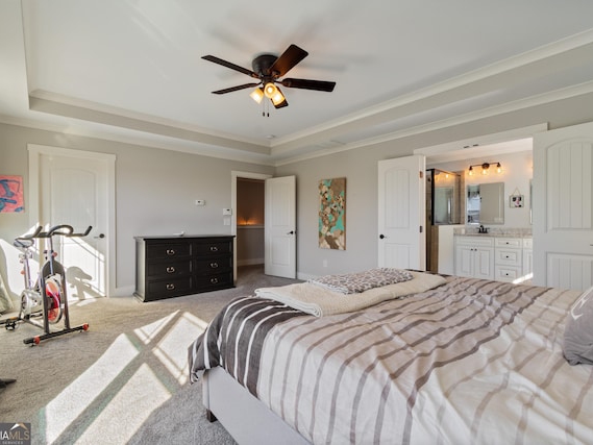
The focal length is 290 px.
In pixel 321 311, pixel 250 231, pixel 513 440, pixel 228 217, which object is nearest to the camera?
pixel 513 440

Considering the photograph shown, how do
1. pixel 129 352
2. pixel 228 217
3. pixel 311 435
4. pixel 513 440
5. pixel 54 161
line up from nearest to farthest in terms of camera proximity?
pixel 513 440 < pixel 311 435 < pixel 129 352 < pixel 54 161 < pixel 228 217

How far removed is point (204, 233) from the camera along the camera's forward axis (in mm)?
5009

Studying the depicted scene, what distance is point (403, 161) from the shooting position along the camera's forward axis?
3910 mm

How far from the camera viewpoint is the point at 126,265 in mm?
4236

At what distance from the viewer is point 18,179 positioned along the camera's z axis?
348 centimetres

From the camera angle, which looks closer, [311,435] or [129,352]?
[311,435]

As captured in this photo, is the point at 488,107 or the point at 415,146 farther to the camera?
the point at 415,146

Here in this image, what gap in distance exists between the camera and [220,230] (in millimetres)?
5222

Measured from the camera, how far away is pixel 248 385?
1.21 m

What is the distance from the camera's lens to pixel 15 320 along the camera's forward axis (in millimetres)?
2869

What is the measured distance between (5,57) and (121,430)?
2.79m

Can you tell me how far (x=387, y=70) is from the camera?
2.77 m

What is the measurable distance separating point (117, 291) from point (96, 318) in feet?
3.29

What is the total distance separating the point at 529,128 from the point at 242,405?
3.59 metres

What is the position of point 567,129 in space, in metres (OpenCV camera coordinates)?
(2.52, -0.86, 2.67)

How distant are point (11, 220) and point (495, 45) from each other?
17.5ft

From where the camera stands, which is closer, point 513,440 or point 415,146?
point 513,440

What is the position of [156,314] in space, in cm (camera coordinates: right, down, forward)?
(-162, 107, 336)

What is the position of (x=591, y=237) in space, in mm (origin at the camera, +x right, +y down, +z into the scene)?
(2646, 130, 2570)

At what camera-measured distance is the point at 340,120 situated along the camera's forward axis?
4.11m

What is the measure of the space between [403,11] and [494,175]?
427 cm

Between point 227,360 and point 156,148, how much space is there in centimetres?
406
